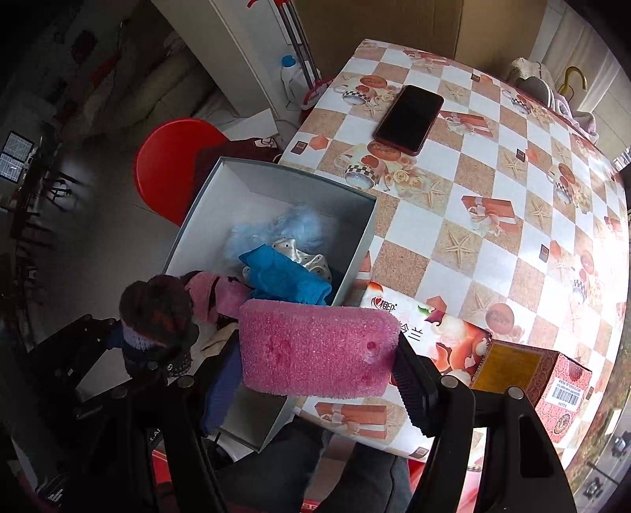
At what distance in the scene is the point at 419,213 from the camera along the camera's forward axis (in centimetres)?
30.9

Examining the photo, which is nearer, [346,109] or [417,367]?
[417,367]

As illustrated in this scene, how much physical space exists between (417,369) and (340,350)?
34 millimetres

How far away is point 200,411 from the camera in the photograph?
64 millimetres

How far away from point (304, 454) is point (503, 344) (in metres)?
0.400

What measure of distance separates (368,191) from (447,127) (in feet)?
0.640

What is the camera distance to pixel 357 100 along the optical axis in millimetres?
358

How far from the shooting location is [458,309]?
0.917 ft

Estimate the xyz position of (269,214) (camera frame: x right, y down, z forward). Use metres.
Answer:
(-0.072, -0.083, 0.349)

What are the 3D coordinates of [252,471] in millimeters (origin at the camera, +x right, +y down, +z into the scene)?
(-102, 313, 271)

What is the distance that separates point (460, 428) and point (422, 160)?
1.185 feet

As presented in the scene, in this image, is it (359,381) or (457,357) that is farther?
(457,357)

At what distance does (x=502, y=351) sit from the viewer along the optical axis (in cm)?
21.2

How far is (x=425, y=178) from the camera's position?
315 millimetres

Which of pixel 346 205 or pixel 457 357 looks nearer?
pixel 457 357

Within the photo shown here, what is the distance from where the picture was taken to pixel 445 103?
325 millimetres

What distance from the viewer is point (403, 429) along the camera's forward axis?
0.853ft

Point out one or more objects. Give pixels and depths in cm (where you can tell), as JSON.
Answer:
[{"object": "table", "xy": [493, 165], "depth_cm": 29.3}, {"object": "small patterned carton", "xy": [552, 379]}, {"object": "pink foam block", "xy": [320, 351], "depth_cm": 10.1}]
